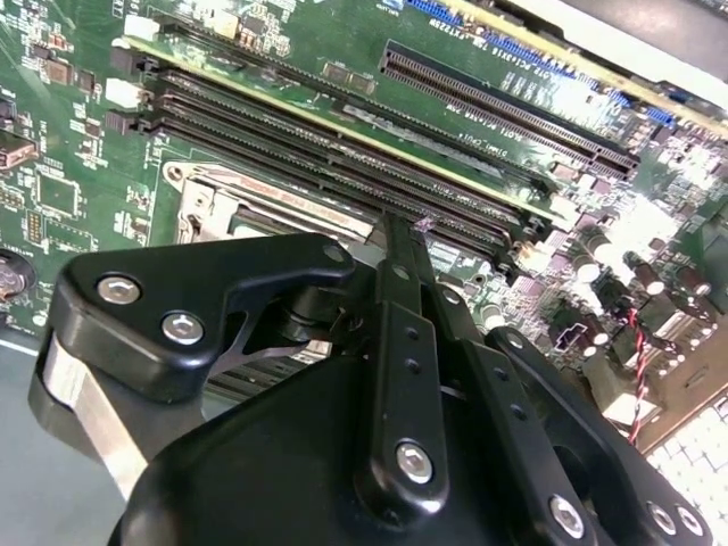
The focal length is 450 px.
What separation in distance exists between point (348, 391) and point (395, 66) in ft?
0.335

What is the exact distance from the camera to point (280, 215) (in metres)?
0.173

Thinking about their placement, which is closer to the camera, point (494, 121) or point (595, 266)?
point (494, 121)

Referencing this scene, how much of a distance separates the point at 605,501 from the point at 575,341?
0.113m

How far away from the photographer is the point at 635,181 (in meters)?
0.157

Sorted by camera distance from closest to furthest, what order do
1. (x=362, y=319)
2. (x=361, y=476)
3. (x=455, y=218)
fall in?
1. (x=361, y=476)
2. (x=362, y=319)
3. (x=455, y=218)

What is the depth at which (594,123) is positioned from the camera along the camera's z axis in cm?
14.8

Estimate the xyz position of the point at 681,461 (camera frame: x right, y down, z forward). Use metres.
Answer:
(0.118, 0.070, 0.164)

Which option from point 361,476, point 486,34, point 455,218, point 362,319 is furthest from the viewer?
point 455,218

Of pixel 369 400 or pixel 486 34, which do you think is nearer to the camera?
pixel 369 400

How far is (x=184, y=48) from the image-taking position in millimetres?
128

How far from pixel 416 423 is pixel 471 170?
88mm

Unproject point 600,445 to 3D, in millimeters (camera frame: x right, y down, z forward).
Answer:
(49, 36, 92)

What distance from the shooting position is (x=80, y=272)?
7.1 centimetres

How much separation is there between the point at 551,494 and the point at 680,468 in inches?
5.35

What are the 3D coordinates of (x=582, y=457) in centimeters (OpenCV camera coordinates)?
(4.7, 4.0, 9.4)

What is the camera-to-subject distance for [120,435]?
2.59 inches

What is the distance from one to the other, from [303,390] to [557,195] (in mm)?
110

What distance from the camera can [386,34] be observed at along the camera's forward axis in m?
0.139

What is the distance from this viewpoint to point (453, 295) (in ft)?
0.425

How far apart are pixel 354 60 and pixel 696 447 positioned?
181mm

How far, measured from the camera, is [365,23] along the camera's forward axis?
0.454 ft

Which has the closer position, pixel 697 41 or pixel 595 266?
pixel 697 41
